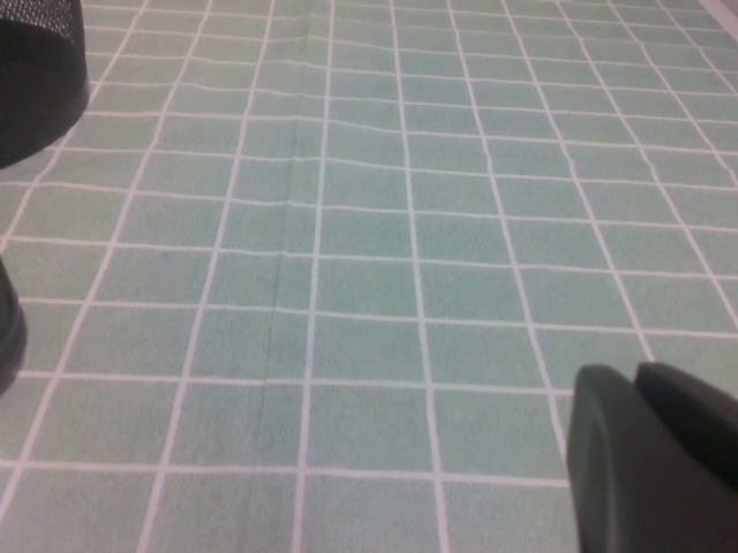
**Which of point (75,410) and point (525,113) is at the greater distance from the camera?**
point (525,113)

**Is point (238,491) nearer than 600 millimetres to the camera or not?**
Yes.

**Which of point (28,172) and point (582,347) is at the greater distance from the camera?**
point (28,172)

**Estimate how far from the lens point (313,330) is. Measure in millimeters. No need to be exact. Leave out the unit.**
308

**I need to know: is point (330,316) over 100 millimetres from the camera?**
Yes.

